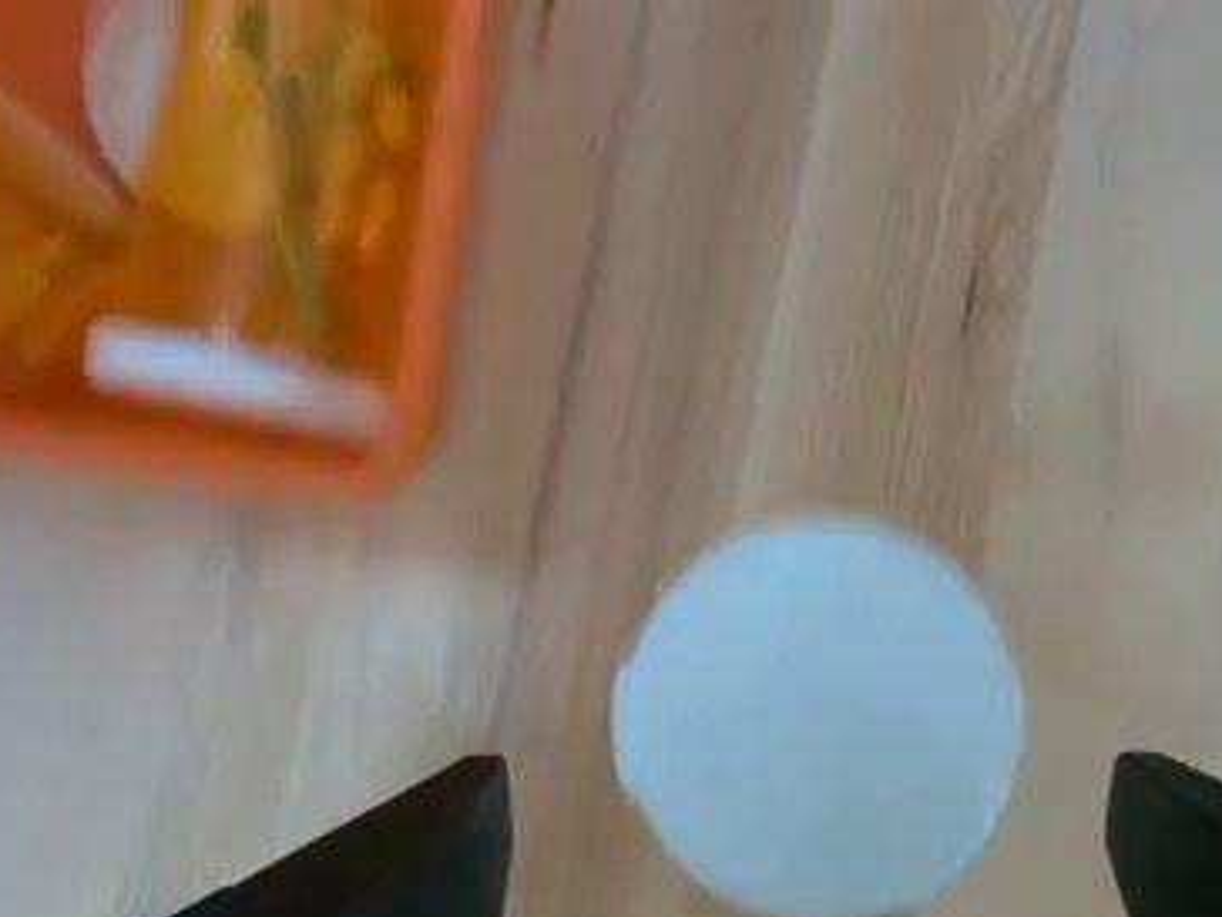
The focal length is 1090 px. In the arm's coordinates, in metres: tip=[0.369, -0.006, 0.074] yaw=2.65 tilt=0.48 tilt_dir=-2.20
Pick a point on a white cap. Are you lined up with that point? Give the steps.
White cap: at (817, 693)
Spot straight below the gripper: (809, 799)
Gap right in the picture ≈ 0.001 m
Gap up in the picture ≈ 0.012 m
Picture right, in the arm's axes = (cos(yaw), sin(yaw)) = (cos(2.65), sin(2.65)) = (-0.882, 0.472)
Picture up, in the arm's axes = (-sin(yaw), cos(yaw)) = (-0.472, -0.882)
Move = gap right × picture right + gap up × picture up = 0.001 × (-0.882, 0.472) + 0.012 × (-0.472, -0.882) = (-0.007, -0.010) m
Goal = tip + move = (0.369, -0.006) + (-0.007, -0.010) = (0.362, -0.016) m
Length of the move = √((-0.007)² + (-0.010)²) = 0.012 m
Lined up (within 0.02 m)? 0.012 < 0.02, so yes
